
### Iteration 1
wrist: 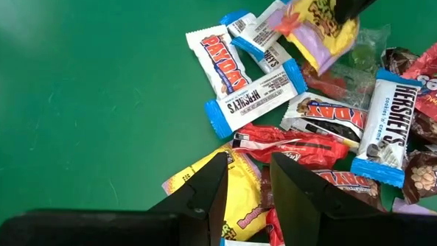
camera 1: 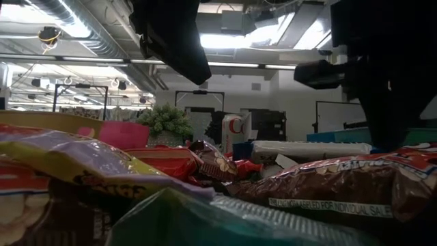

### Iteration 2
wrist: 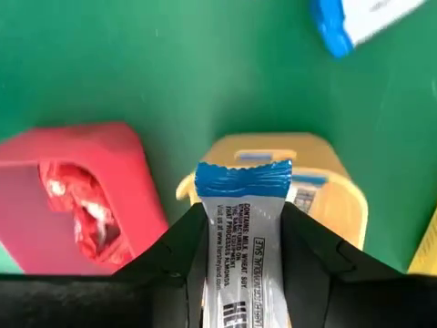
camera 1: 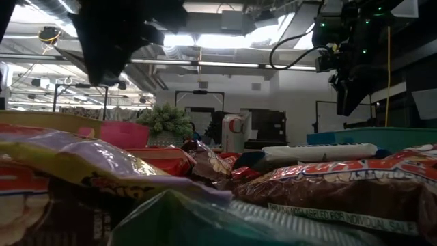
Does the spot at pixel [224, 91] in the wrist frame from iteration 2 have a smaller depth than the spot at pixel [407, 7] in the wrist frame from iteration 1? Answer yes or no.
yes
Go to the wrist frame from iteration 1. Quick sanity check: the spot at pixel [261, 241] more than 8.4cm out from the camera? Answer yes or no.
yes
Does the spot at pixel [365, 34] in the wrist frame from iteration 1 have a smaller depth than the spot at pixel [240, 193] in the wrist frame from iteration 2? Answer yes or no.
no
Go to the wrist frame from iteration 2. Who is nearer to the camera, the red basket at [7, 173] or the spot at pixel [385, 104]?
spot at pixel [385, 104]
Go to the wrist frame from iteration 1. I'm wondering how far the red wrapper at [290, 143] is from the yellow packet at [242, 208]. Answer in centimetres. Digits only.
6.6
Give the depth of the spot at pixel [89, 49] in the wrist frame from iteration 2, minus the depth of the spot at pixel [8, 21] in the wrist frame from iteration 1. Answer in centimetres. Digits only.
-7.7
